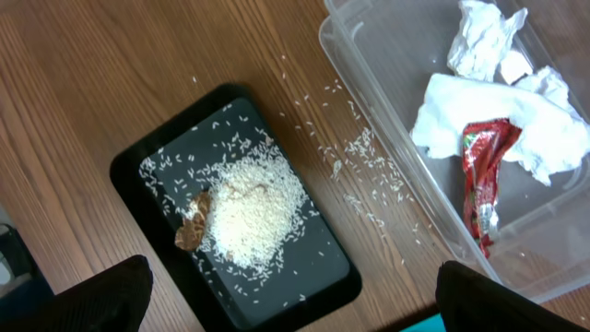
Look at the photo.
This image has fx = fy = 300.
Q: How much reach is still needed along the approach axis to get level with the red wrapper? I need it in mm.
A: Estimated 210 millimeters.
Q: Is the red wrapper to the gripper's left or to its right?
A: Right for the red wrapper.
